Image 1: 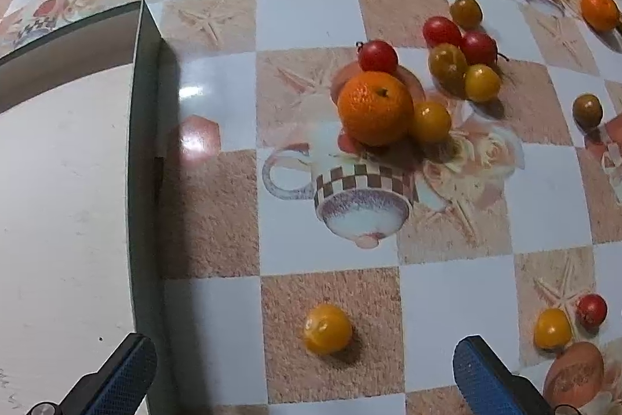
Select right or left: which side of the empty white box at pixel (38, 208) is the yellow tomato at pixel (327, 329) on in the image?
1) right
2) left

1) right

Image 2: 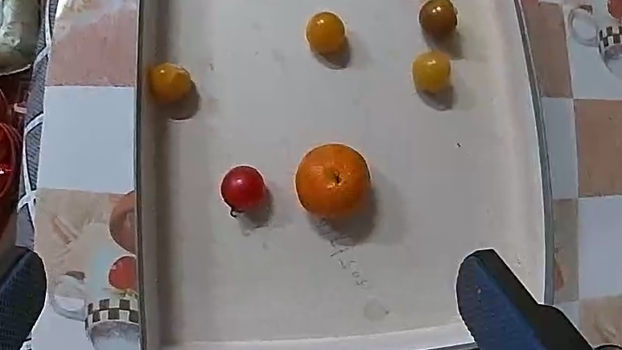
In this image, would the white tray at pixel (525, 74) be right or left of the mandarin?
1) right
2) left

1) right

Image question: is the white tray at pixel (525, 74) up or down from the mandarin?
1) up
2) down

1) up

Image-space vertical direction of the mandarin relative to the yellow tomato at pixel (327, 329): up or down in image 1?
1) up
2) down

1) up

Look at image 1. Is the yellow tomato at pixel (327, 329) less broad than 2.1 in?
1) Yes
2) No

1) Yes

